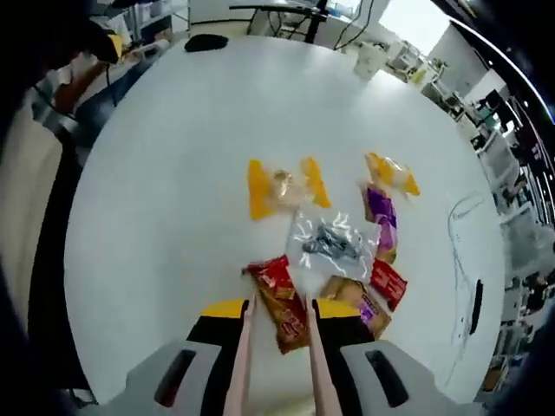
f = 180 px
### What distance is the point at [195, 261] from the camera at? Roughly is fine. Reply in plain English.
From the viewpoint of this photo, the point at [195, 261] is 139mm away.

### What distance is the point at [203, 113] from the camera at? Roughly is fine. Reply in plain English.
From the viewpoint of this photo, the point at [203, 113] is 189mm away.

### What distance is the point at [381, 113] from the camera at? Roughly is fine. Reply in plain English.
From the viewpoint of this photo, the point at [381, 113] is 264mm away.

### What distance is the point at [245, 62] from the camera at? Roughly is fine. Reply in plain English.
From the viewpoint of this photo, the point at [245, 62] is 245mm away.

### What distance is the point at [420, 180] from the camera at? Roughly is fine. Reply in plain English.
From the viewpoint of this photo, the point at [420, 180] is 226mm away.

